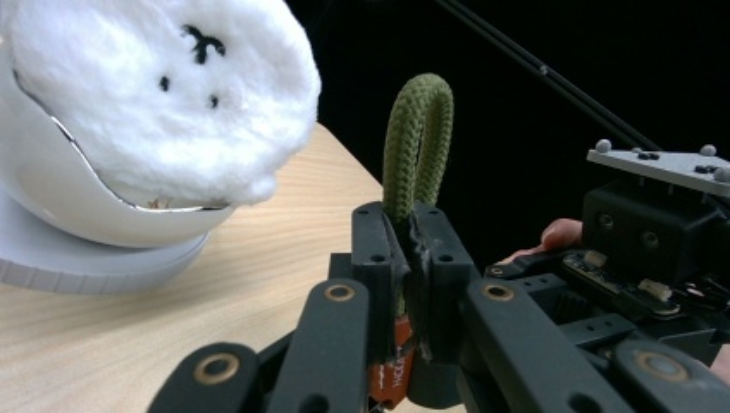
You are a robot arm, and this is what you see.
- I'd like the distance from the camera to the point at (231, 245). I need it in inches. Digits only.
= 11.8
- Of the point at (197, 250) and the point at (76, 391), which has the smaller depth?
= point at (76, 391)
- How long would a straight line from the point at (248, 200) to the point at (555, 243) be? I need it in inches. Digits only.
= 6.8
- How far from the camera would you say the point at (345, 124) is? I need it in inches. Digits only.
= 53.3
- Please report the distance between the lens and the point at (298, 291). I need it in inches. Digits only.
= 12.2
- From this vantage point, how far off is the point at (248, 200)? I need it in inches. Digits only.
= 8.7
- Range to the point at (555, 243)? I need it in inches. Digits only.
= 7.6
